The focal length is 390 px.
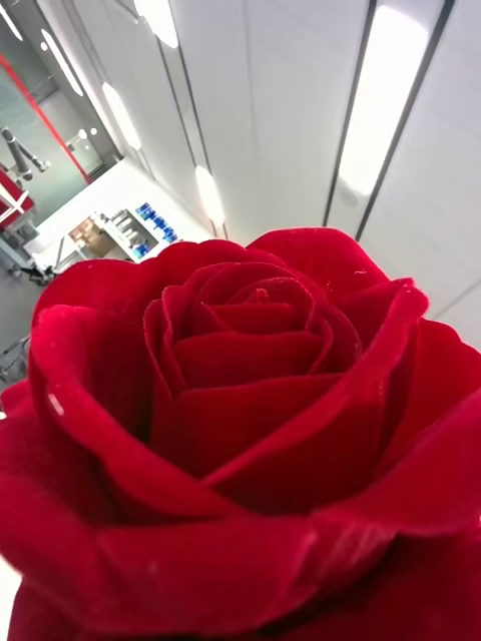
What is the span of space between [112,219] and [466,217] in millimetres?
5330

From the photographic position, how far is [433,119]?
209.1 centimetres

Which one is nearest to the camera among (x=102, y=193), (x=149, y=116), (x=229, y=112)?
(x=229, y=112)

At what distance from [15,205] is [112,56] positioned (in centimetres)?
214.3

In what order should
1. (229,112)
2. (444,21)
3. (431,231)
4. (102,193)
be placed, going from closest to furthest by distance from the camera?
(444,21), (431,231), (229,112), (102,193)

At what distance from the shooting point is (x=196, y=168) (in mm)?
5000

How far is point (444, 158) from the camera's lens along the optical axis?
2.213 meters

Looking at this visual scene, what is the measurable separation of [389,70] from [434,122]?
0.368 meters

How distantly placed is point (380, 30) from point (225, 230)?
3934 mm

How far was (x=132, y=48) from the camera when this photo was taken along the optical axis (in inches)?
160.26

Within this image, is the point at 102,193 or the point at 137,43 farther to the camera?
the point at 102,193

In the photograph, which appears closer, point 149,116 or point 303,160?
point 303,160

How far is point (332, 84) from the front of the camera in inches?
97.24

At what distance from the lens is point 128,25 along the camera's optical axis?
12.527 feet

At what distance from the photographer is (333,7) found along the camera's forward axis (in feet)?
6.892

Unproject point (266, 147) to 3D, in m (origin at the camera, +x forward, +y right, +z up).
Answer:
(3.512, 0.249, 1.555)

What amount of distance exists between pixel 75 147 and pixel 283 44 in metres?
4.791

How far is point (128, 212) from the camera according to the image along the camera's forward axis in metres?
6.423

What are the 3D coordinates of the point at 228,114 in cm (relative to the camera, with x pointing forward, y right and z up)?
(359.0, -8.5, 189.7)

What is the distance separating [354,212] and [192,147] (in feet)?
7.893

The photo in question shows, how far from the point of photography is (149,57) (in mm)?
3964

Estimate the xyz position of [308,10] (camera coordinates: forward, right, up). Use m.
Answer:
(2.224, 0.400, 1.780)

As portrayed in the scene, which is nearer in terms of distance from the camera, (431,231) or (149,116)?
(431,231)
